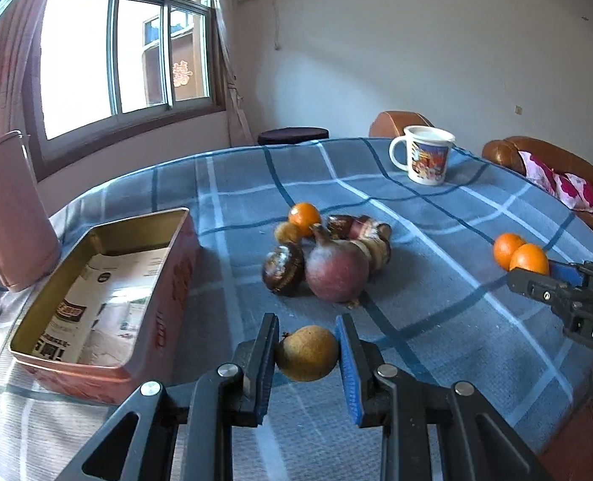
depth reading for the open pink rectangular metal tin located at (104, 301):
20.6 cm
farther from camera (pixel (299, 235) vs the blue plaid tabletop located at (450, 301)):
pixel (299, 235)
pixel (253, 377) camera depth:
7.4 cm
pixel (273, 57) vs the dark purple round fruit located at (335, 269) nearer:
the dark purple round fruit located at (335, 269)
